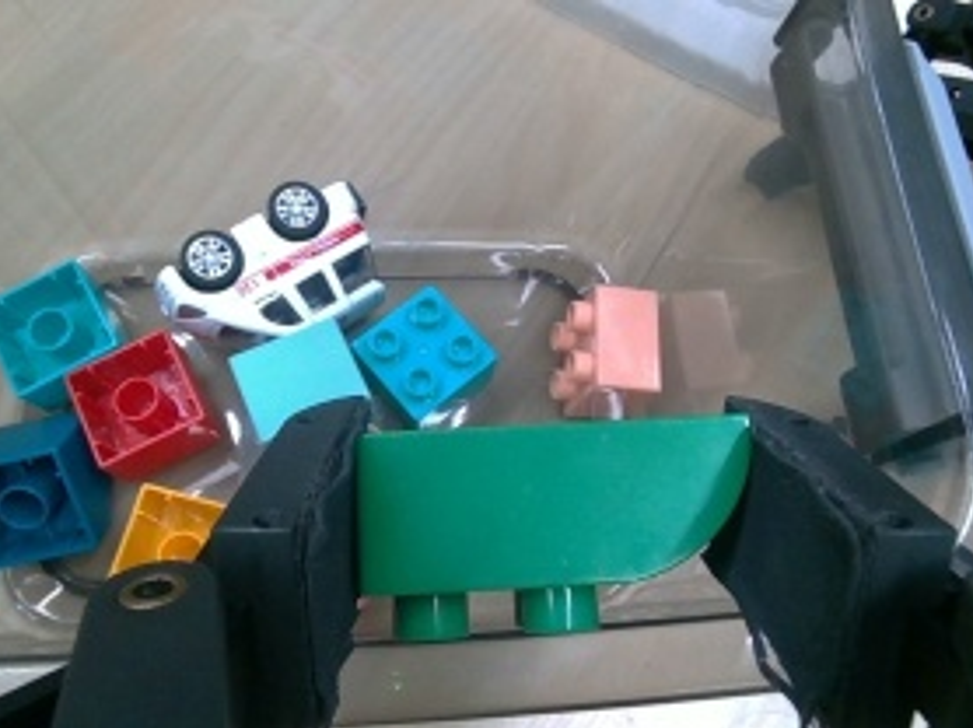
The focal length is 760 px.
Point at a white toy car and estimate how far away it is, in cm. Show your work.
Pixel: (264, 278)
Opposite edges: (155, 286), (368, 241)
Size in the image = √((368 − 155)² + (286 − 241)²) = 218 px
Physical size ≈ 6.0 cm
Depth = focal length × physical size ÷ size in the image = 760 × 6.0 ÷ 218 = 20.9 cm
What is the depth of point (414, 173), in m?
0.276
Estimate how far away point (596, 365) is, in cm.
21.8
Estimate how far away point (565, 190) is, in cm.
27.8
